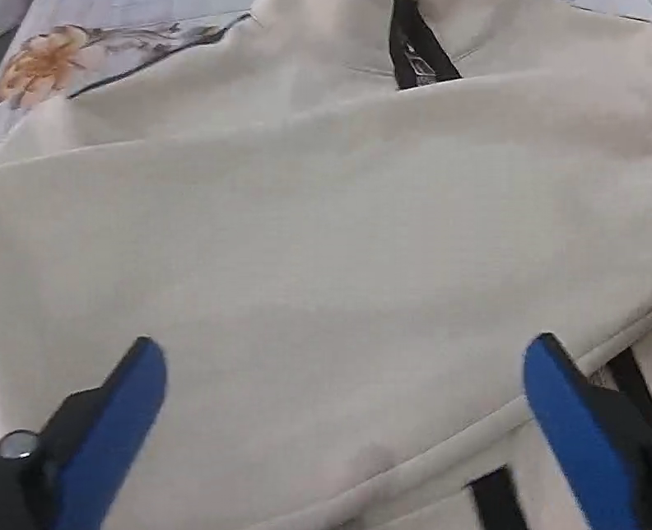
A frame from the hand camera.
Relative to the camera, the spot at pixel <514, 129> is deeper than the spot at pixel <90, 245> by 4.7cm.
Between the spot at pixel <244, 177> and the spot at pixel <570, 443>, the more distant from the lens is the spot at pixel <244, 177>.
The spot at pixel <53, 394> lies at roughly 15.0cm from the camera.
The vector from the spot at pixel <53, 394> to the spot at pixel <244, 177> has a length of 11.5cm.
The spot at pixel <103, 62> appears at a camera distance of 27.8cm.
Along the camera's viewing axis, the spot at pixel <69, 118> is 22.3cm out.
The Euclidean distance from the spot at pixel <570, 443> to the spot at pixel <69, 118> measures 24.7cm.
